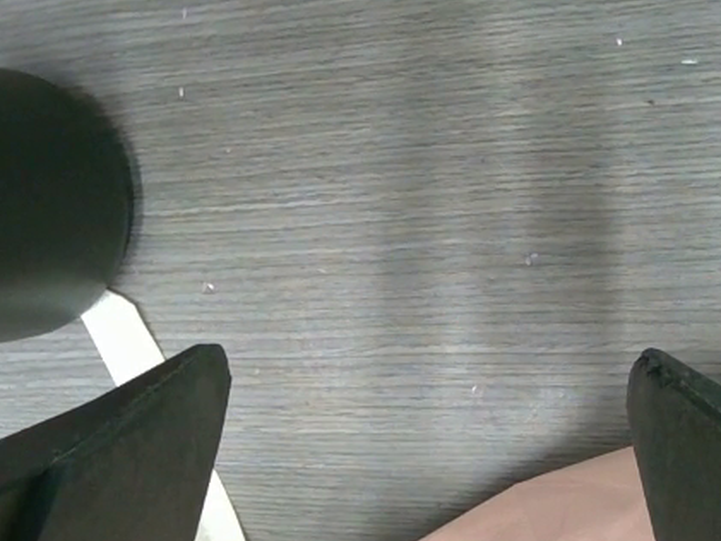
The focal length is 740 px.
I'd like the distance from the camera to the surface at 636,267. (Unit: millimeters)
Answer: Maybe 223 mm.
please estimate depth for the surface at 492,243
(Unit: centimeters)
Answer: I'd say 23.8 cm.
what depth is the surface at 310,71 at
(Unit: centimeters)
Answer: Maybe 25.3 cm.
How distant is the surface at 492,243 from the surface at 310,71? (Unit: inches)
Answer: 3.3 in or so.
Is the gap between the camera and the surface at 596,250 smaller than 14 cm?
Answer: No
